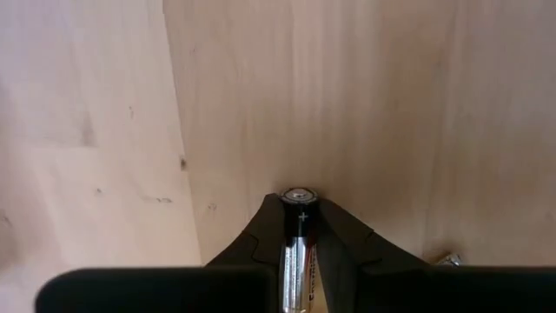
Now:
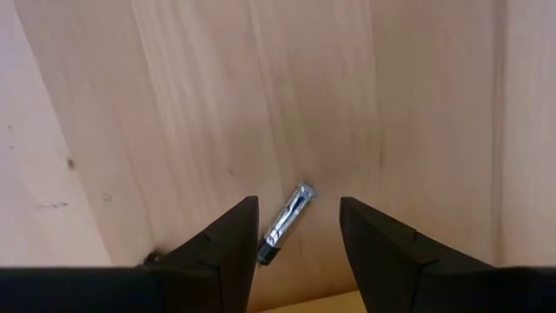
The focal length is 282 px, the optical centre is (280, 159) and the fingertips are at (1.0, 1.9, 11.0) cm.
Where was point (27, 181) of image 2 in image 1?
[134, 168]
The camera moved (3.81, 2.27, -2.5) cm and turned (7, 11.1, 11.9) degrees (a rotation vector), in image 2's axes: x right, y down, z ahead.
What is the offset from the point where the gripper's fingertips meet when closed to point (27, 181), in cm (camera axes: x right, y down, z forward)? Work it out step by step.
In image 1: (134, 168)
Lens distortion: small
Corrected for the turn = (134, 168) rotated by (-7, -11.1, -11.9) degrees = (62, 247)
Shift in y = 247 - 181 = 66 px
Pixels from centre = 247 - 159 = 88 px
Depth = (focal length * move down - pixels from centre * move ahead) / shift = (282 * 2.27 - 88 * (-2.5)) / 66 = (640.14 - (-220)) / 66 = 860.14 / 66 = 13.0 cm
Right of the camera = (x - centre x) * depth / focal length = (27 - 280) * 13.0 / 282 = -11.7 cm
Down from the camera = (y - centre y) * depth / focal length = (181 - 159) * 13.0 / 282 = 1.0 cm
Offset = (right, down, depth) - fingertips = (-11.7, 1.0, 13.0) - (1.0, 1.9, 11.0) = (-12.7, -0.9, 2.0) cm
Is that point where the fingertips would close? no
